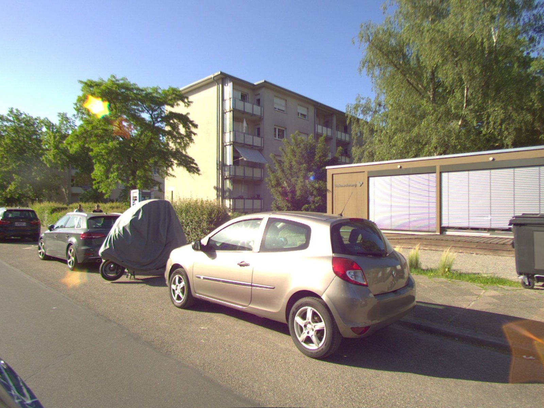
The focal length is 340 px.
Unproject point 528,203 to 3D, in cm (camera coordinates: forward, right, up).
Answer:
(1015, 770, 1)

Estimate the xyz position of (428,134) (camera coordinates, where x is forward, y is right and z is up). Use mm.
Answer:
(17292, 7985, 3456)

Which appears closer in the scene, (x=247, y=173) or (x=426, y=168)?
(x=426, y=168)

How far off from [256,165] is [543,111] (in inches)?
801

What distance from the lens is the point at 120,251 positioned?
7.04m

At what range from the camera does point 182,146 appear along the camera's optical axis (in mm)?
27889

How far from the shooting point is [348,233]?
3642 millimetres

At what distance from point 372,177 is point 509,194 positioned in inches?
182

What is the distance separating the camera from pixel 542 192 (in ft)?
32.6

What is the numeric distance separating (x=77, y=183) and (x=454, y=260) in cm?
5221

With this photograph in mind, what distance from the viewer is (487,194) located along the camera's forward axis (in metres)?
10.8

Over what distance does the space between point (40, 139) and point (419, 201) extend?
190 ft

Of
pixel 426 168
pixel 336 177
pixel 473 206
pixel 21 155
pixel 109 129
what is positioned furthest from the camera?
pixel 21 155

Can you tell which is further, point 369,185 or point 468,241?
point 369,185

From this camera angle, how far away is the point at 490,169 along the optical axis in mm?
10840

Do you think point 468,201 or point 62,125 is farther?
point 62,125

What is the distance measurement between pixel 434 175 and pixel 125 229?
1016 centimetres

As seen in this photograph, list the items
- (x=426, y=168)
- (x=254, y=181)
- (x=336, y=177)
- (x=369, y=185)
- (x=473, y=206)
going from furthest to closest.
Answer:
1. (x=254, y=181)
2. (x=336, y=177)
3. (x=369, y=185)
4. (x=426, y=168)
5. (x=473, y=206)

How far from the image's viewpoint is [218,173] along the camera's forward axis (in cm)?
2809

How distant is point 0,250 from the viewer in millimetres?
13056

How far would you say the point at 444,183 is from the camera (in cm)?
1173

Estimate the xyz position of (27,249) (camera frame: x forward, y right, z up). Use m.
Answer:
(13.34, -9.62, -1.74)

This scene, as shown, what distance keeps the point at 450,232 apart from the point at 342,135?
96.7ft
